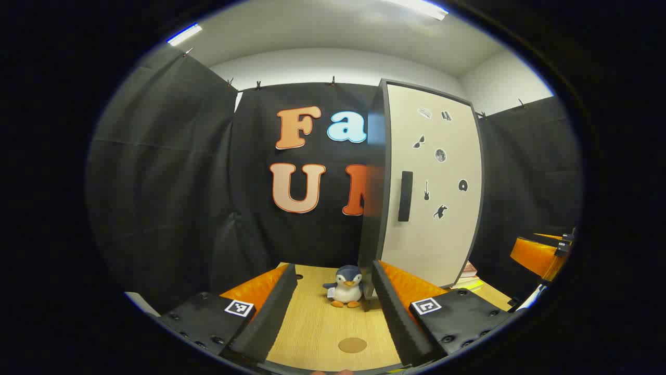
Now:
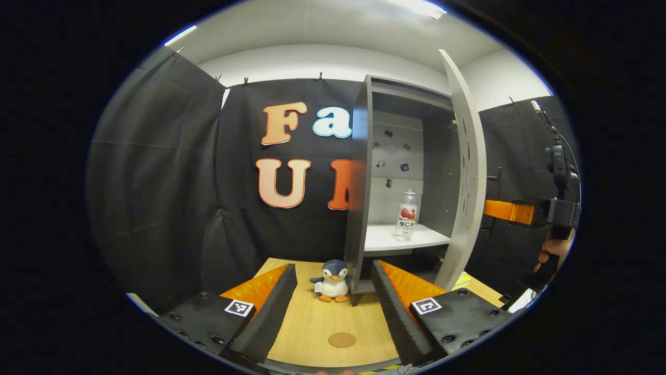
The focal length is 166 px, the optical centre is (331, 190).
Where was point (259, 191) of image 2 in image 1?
[273, 196]
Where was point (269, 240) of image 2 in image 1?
[282, 244]
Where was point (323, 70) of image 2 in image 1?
[335, 74]
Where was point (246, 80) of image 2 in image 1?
[259, 84]
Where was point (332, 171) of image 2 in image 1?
[347, 176]
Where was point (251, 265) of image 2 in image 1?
[262, 270]
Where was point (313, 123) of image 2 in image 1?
[327, 128]
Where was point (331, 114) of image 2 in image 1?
[345, 119]
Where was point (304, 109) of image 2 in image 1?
[318, 114]
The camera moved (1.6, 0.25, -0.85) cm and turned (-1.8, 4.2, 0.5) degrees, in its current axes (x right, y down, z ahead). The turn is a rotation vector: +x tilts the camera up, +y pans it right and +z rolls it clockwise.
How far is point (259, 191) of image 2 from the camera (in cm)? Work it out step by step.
Match in image 1: (273, 196)
Lens distortion: small
Without the rotation = (273, 196) rotated by (1.8, -4.2, -0.5) degrees = (259, 191)
Shift in x = 259 - 259 = 0 px, too small to triangulate
Depth by eye ~ 93.2 cm
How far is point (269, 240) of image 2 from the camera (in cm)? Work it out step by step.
Match in image 1: (282, 244)
Lens distortion: too large to triangulate
Depth by eye ~ 95.1 cm
